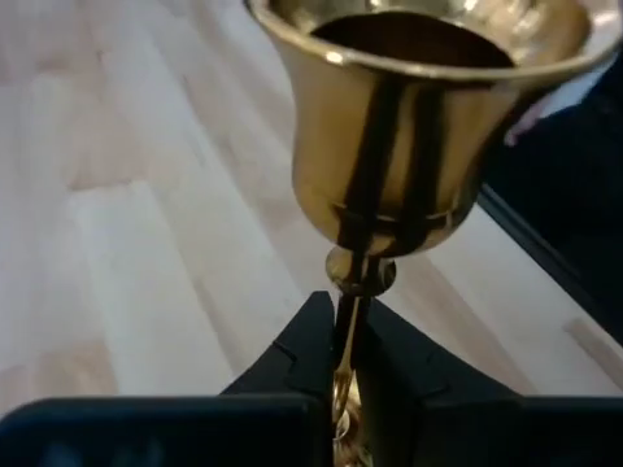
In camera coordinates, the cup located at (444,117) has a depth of 5.6 cm.
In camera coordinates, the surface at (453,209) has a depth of 7.1 cm.
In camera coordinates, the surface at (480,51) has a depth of 8.1 cm.
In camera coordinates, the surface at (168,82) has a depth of 31.2 cm.
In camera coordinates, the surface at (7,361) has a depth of 16.4 cm.
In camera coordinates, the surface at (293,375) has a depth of 6.4 cm.
